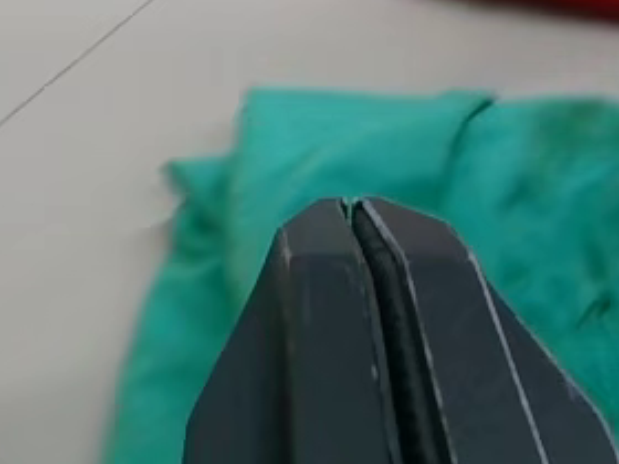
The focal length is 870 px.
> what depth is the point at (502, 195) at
It's about 9.4 inches away.
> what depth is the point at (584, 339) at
It's about 7.8 inches away.
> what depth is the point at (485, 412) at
It's about 2.5 inches away.
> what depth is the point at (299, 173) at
It's about 9.3 inches away.
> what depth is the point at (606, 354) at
It's about 7.6 inches away.
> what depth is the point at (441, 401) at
It's about 2.5 inches away.
